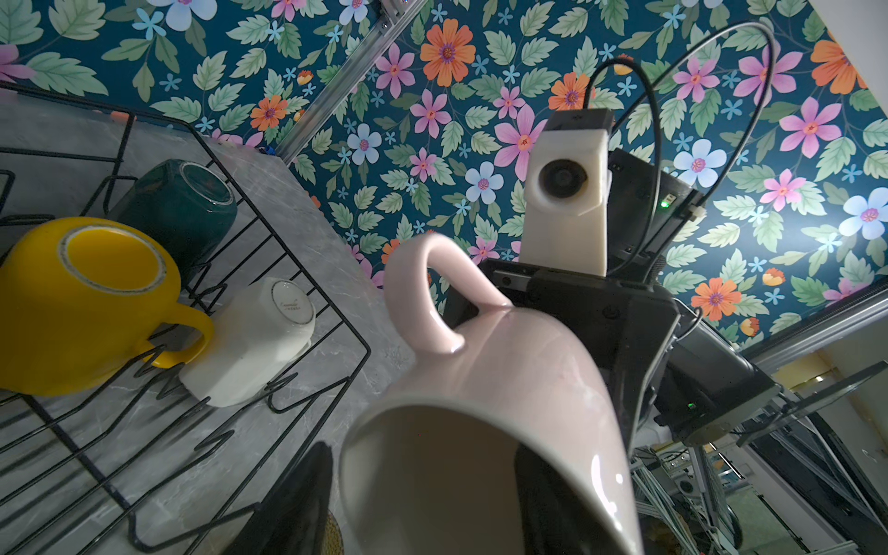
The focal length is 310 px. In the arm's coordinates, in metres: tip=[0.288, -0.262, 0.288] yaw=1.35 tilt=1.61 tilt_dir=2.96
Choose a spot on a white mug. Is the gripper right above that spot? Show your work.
White mug: at (255, 341)
Spot straight below the gripper: (381, 488)
Offset right in the image ≈ -0.053 m
Offset up in the image ≈ 0.156 m
Image right, in the arm's axes = (cos(yaw), sin(yaw)) = (cos(1.35), sin(1.35)) = (0.219, 0.976)
Image up, in the arm's axes = (-sin(yaw), cos(yaw)) = (-0.976, 0.219)
Move = offset right · image right + offset up · image up = -0.053 · (0.219, 0.976) + 0.156 · (-0.976, 0.219) = (-0.164, -0.018) m
New position = tip + move = (0.288, -0.262) + (-0.164, -0.018) = (0.124, -0.280) m
Length of the move = √((-0.164)² + (-0.018)²) = 0.165 m
Lined up (within 0.02 m)? 0.165 ≥ 0.02, so no
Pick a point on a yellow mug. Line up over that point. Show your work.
Yellow mug: at (86, 298)
Spot straight below the gripper: (381, 488)
Offset right in the image ≈ -0.141 m
Offset up in the image ≈ 0.099 m
Image right, in the arm's axes = (cos(yaw), sin(yaw)) = (cos(1.35), sin(1.35)) = (0.219, 0.976)
Image up, in the arm's axes = (-sin(yaw), cos(yaw)) = (-0.976, 0.219)
Move = offset right · image right + offset up · image up = -0.141 · (0.219, 0.976) + 0.099 · (-0.976, 0.219) = (-0.128, -0.116) m
New position = tip + move = (0.288, -0.262) + (-0.128, -0.116) = (0.160, -0.378) m
Length of the move = √((-0.128)² + (-0.116)²) = 0.173 m
Lined up before the move (within 0.02 m)? 0.173 ≥ 0.02, so no
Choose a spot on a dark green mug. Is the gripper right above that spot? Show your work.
Dark green mug: at (178, 207)
Spot straight below the gripper: (381, 488)
Offset right in the image ≈ -0.169 m
Offset up in the image ≈ 0.199 m
Image right, in the arm's axes = (cos(yaw), sin(yaw)) = (cos(1.35), sin(1.35)) = (0.219, 0.976)
Image up, in the arm's axes = (-sin(yaw), cos(yaw)) = (-0.976, 0.219)
Move = offset right · image right + offset up · image up = -0.169 · (0.219, 0.976) + 0.199 · (-0.976, 0.219) = (-0.231, -0.121) m
New position = tip + move = (0.288, -0.262) + (-0.231, -0.121) = (0.057, -0.383) m
Length of the move = √((-0.231)² + (-0.121)²) = 0.261 m
Lined up (within 0.02 m)? 0.261 ≥ 0.02, so no
